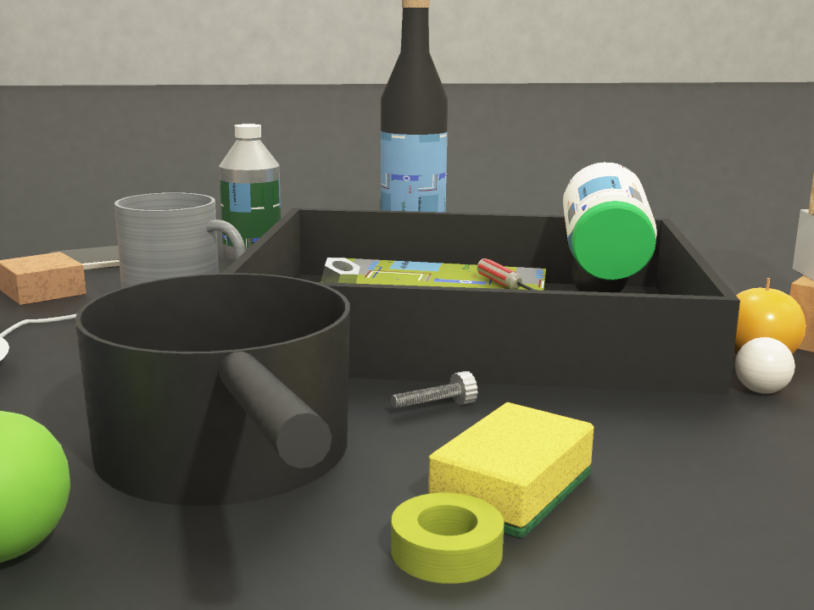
The bolt is at a depth of 68 cm.
From the image, the width of the roll of tape is estimated at 6 cm.
Of the roll of tape and the screwdriver, the camera is farther from the screwdriver.
